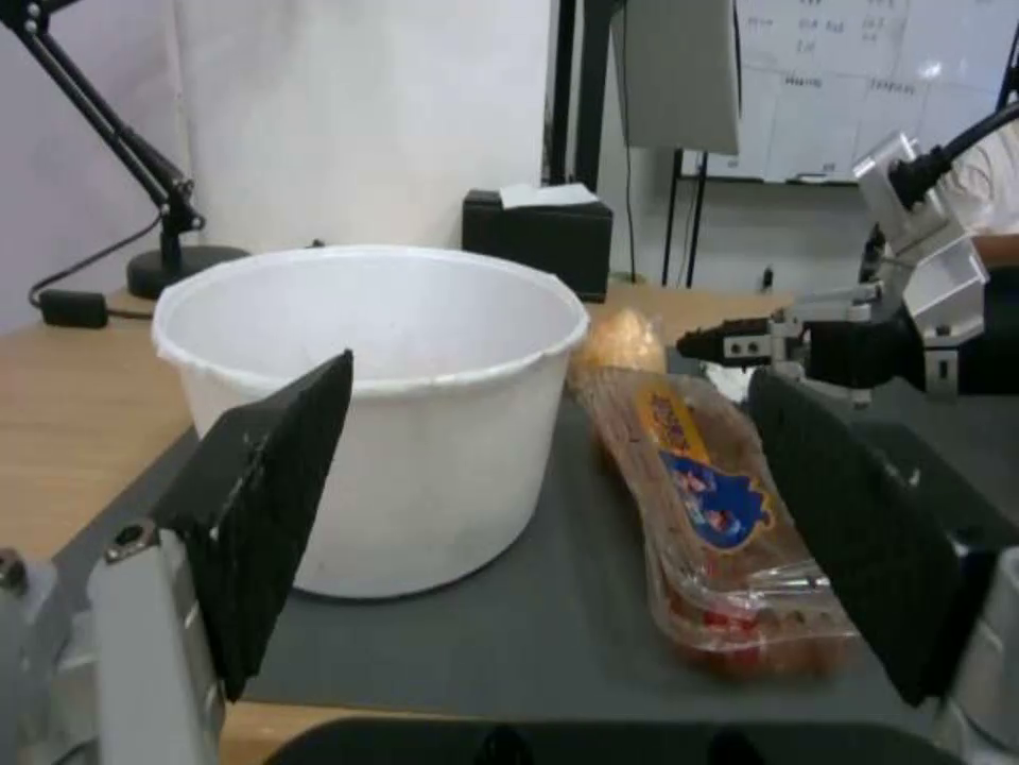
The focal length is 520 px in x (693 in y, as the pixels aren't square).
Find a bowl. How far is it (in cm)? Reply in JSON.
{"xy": [426, 425], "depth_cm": 21.7}
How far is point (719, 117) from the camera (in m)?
1.686
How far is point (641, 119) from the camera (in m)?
1.911
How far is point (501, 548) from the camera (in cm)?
28.6
